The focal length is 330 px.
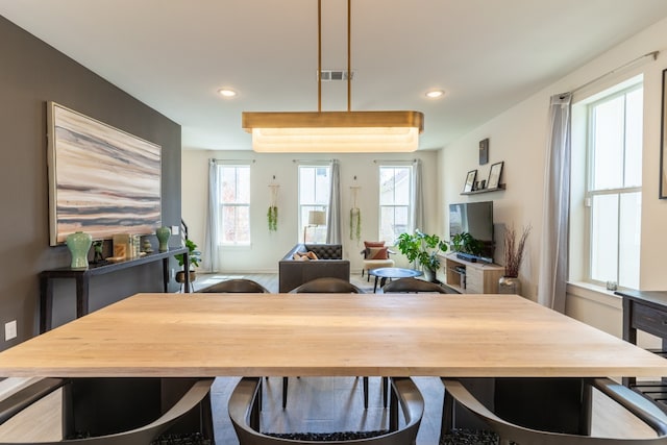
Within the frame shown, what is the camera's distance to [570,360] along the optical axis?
1.04m

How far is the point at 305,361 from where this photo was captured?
101 cm

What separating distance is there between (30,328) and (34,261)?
1.70 ft

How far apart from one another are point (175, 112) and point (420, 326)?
14.2 ft

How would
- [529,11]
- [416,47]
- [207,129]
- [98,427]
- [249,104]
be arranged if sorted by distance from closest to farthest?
[98,427] < [529,11] < [416,47] < [249,104] < [207,129]

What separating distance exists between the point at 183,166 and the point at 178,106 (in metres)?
3.17

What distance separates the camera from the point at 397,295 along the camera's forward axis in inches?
75.9

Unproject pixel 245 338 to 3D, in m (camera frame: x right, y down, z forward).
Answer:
(-0.33, 0.43, 1.21)

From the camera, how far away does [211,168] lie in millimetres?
6891

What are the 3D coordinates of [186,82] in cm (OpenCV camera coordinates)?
(-151, -143, 336)

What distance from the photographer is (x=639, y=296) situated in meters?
1.98

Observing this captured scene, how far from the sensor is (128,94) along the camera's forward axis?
146 inches

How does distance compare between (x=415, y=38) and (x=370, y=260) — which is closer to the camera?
(x=415, y=38)

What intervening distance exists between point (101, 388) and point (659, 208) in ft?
11.4

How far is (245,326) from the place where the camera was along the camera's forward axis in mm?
1352

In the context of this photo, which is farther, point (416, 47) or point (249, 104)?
point (249, 104)

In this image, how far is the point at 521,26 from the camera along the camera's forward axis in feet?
7.64

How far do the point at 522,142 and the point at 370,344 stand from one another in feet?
12.5

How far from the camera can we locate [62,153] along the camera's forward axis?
8.96 feet

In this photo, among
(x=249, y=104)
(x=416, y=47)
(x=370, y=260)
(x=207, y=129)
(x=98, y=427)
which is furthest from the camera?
(x=370, y=260)

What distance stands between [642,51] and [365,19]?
2.09m

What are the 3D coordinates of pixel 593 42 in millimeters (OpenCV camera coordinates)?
(2034, -1411, 2564)

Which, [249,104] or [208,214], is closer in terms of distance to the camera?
[249,104]
